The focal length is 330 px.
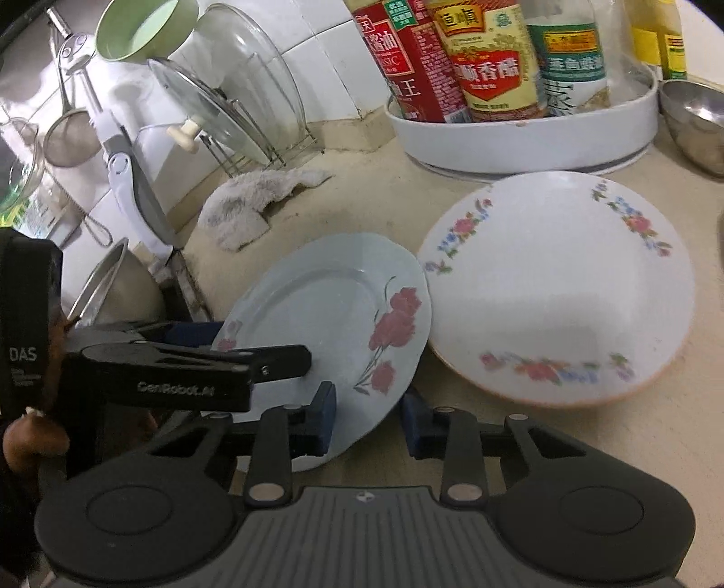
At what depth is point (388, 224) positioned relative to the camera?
0.895 ft

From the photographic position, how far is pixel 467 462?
0.212ft

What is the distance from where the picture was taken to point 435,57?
19.8 cm

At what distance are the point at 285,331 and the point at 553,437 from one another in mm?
161

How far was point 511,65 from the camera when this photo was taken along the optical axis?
16.6cm

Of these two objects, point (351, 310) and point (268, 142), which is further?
point (268, 142)

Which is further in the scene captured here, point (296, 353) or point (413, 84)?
point (413, 84)

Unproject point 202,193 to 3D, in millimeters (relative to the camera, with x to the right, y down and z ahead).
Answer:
(-300, -215, 546)

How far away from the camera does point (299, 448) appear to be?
0.290 feet

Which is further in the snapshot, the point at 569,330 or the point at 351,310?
the point at 351,310

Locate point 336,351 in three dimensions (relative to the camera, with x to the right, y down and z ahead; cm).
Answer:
(-1.4, 2.1, 16.8)

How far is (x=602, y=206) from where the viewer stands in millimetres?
166

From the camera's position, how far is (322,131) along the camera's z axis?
438 mm

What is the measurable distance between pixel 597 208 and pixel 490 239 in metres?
0.078

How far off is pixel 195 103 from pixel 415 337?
1.479 feet

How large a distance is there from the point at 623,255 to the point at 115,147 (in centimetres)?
56.9

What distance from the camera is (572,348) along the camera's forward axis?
13.4 cm

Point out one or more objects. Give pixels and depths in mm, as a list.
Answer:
- lid rack [245, 113]: 385 mm
- grey cloth [254, 204]: 377 mm
